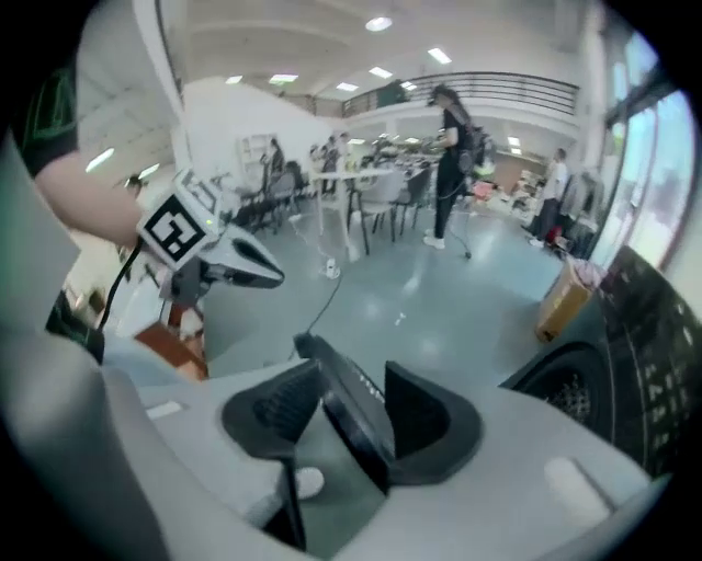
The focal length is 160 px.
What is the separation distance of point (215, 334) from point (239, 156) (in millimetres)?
4403

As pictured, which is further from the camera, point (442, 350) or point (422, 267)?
point (422, 267)

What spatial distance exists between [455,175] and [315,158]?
4.257 meters

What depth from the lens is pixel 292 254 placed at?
1.808 m

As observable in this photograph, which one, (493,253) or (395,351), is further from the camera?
(493,253)

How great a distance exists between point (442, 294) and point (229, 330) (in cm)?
161.2

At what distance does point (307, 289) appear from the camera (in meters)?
1.323

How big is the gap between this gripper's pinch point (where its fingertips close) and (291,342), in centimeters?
97.5

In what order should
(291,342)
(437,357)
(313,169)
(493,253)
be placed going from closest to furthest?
(437,357), (291,342), (493,253), (313,169)

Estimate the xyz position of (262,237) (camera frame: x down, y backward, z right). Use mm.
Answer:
(-697, -2371, -1400)

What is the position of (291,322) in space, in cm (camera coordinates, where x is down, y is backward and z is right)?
(27.7, -107.0, -41.3)

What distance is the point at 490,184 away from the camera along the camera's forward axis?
13.254ft

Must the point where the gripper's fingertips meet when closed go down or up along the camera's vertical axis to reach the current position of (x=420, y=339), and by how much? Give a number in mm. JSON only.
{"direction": "down", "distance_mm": 282}

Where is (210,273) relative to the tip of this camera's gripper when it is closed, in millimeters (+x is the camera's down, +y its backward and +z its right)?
(-63, -63, -170)

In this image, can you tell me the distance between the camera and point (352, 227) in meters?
2.269

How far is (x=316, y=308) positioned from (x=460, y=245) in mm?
1742

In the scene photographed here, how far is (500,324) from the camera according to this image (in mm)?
894

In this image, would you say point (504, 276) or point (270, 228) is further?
point (270, 228)

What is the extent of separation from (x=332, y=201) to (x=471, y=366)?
1942 mm

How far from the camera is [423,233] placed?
6.607ft

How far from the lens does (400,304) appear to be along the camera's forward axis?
1.132 meters

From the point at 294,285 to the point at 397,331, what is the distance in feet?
2.996

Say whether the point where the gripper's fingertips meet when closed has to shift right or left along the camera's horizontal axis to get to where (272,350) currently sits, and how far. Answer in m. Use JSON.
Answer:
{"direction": "left", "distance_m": 0.477}

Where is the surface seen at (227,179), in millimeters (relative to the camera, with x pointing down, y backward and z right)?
(-2496, -3095, -3028)

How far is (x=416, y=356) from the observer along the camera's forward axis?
82.1 cm

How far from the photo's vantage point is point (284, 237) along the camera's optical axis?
2.239m

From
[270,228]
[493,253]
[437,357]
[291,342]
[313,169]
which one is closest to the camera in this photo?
[437,357]
